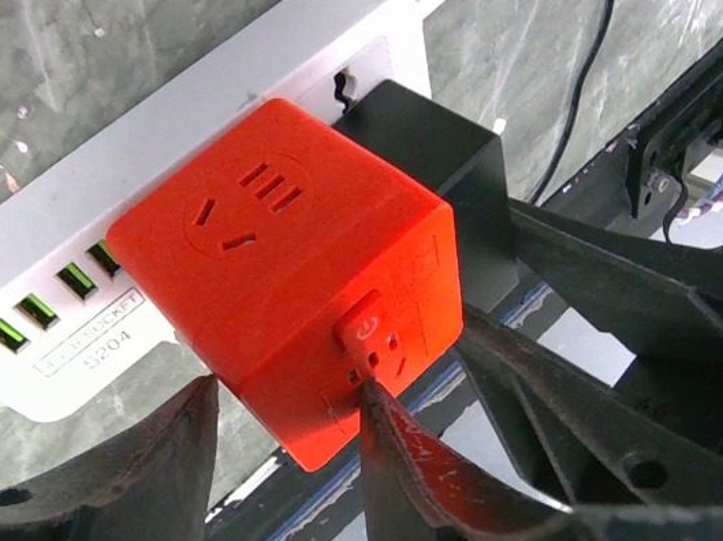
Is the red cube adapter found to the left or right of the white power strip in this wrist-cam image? right
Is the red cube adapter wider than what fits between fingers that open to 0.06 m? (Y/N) Y
